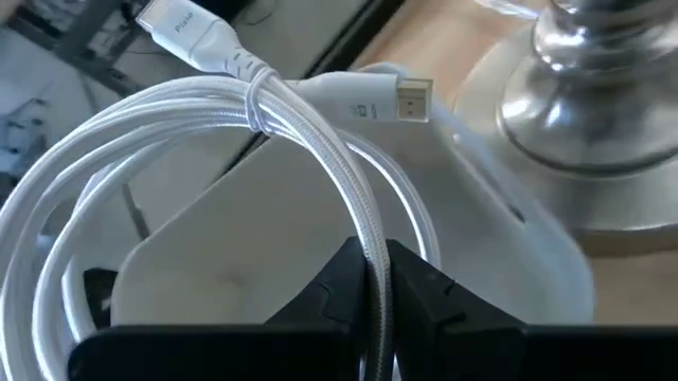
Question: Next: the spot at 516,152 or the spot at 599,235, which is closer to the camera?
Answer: spot at 599,235

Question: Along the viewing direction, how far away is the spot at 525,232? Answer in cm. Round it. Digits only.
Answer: 17

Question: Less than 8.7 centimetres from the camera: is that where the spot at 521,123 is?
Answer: No

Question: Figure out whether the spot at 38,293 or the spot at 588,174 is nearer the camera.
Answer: spot at 38,293

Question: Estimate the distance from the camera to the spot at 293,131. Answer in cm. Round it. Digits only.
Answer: 10

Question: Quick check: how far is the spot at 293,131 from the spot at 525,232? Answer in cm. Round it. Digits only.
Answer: 14

